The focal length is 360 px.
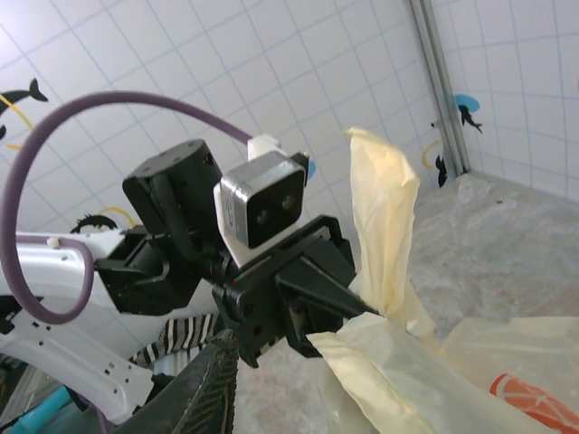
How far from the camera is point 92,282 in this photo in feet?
1.004

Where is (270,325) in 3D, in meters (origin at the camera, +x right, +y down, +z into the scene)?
(-0.014, 0.067, 0.219)

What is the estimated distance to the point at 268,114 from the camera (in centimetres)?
72.1

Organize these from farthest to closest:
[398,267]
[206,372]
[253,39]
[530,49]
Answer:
[253,39]
[530,49]
[398,267]
[206,372]

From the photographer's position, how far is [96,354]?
456 millimetres

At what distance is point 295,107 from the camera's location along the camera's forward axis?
0.732 metres

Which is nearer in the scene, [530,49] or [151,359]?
[530,49]

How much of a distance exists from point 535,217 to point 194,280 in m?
0.625

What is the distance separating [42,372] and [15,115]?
72.2 centimetres

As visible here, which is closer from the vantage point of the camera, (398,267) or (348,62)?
(398,267)

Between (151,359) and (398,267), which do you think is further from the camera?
(151,359)

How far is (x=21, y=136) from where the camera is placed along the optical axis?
24.13 inches

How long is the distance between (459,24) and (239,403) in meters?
0.799

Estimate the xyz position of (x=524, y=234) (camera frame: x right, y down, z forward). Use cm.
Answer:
(40.7, 3.0, 61.7)

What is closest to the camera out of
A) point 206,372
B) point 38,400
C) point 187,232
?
point 206,372

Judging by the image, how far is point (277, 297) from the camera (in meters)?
0.213

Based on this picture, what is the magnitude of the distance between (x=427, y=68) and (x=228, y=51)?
16.91 inches

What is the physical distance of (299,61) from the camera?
702mm

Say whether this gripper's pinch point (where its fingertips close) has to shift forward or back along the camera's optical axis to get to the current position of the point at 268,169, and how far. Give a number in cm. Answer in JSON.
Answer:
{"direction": "forward", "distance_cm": 9.0}

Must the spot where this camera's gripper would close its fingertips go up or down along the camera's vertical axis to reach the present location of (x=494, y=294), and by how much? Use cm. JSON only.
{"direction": "down", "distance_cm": 8.5}

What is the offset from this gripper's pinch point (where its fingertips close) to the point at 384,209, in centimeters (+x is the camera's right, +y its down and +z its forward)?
(3.1, -3.8, 3.4)

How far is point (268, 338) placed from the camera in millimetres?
223

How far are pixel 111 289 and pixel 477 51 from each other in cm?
72.8

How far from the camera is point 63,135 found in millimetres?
631

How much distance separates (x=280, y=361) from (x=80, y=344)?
32.0 cm

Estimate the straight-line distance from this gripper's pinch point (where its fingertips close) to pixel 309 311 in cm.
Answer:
12.0

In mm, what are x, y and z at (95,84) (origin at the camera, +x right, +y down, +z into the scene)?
(-347, -234, 616)
